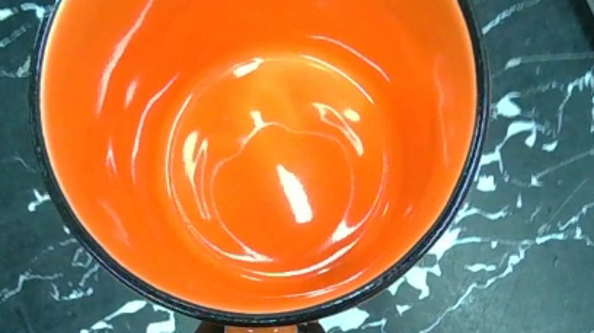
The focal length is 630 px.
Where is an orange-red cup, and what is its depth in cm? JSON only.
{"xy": [262, 105], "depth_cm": 14.7}
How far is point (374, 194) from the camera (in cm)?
14.4
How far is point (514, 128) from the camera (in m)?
0.268
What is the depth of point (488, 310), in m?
0.265
